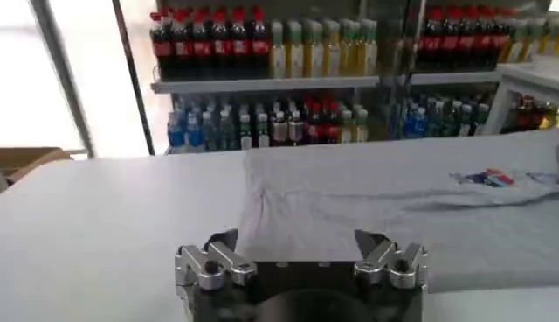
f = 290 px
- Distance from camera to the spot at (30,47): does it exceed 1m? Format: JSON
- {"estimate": true}
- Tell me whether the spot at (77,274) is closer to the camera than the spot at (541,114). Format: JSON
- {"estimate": true}
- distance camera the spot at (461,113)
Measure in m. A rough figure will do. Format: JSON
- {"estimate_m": 1.3}
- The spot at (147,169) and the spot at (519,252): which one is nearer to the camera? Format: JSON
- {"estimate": "spot at (519,252)"}
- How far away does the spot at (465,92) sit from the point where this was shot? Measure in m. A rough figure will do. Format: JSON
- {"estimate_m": 1.4}
